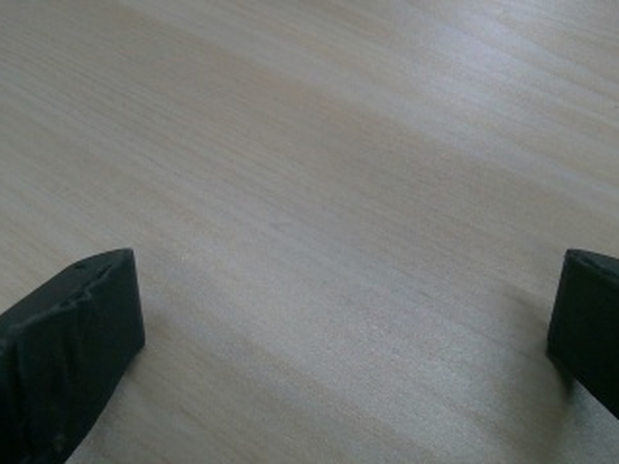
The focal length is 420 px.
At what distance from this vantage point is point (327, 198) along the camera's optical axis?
0.389 ft

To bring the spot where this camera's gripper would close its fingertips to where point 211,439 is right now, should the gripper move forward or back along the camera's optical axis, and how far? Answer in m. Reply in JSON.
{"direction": "back", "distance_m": 0.020}

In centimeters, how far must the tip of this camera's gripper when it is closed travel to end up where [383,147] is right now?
3.7

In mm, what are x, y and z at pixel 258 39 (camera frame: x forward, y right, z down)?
(146, -18, -67)

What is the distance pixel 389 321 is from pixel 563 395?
4.2cm

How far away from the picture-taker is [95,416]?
7.1cm

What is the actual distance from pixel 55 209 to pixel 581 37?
0.18 metres

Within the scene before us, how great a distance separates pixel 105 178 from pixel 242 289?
0.176 feet

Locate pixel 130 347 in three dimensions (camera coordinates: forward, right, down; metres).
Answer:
(0.086, -0.037, 0.024)

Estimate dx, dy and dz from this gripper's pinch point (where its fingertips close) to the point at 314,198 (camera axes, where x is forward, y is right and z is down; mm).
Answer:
(6, -6, -16)

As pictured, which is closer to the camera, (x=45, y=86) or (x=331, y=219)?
(x=331, y=219)

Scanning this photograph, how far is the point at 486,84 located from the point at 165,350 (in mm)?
126

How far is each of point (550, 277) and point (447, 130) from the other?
5.1 cm

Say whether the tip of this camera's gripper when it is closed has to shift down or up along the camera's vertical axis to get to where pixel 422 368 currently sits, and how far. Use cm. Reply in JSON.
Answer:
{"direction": "down", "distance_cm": 2.6}

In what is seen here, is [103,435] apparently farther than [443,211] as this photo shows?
No

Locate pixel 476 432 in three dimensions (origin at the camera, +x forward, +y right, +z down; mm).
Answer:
(93, 37, 44)

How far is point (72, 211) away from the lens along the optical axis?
116 millimetres

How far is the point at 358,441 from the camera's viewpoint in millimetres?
92

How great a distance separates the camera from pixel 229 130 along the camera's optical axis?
5.06 inches

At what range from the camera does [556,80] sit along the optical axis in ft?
0.45

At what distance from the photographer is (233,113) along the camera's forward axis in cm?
13.2

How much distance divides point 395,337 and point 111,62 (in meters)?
0.13

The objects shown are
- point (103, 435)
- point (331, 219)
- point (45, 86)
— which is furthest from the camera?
point (45, 86)

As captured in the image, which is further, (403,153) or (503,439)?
(403,153)

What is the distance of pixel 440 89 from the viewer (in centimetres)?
13.6

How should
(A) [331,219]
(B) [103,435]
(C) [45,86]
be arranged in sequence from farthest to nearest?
(C) [45,86], (A) [331,219], (B) [103,435]

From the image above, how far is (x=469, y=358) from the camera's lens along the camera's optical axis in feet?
0.33
